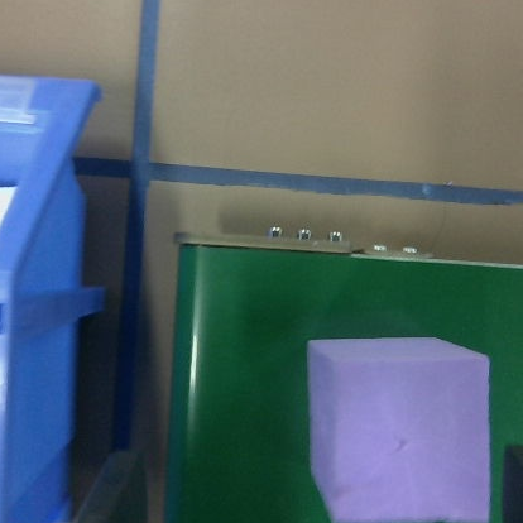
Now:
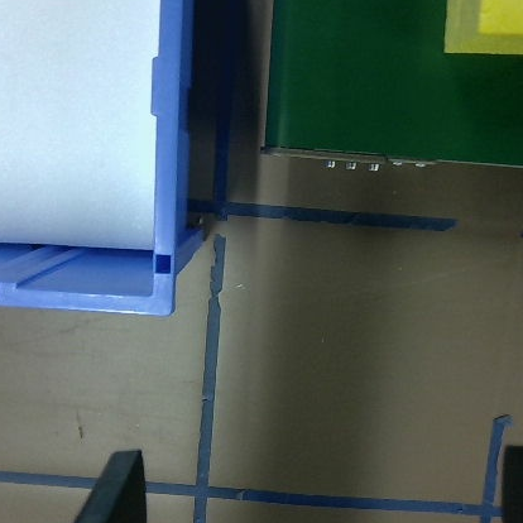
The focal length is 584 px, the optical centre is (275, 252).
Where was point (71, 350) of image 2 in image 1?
out of view
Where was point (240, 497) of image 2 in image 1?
out of view
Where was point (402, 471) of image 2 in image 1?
out of view
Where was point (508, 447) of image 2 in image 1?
on the gripper
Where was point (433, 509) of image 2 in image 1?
out of view
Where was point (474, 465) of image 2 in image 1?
out of view
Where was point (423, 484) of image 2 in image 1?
out of view
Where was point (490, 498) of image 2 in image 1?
out of view
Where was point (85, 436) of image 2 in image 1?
out of view
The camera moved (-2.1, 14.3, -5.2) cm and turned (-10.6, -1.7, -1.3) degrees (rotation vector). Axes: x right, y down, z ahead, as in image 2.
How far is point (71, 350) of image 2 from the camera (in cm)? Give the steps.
Same point in image 1: out of view, so can't triangulate
Estimated depth: about 47.2 cm
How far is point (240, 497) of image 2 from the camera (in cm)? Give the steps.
Same point in image 1: out of view, so can't triangulate
Estimated depth: about 49.0 cm
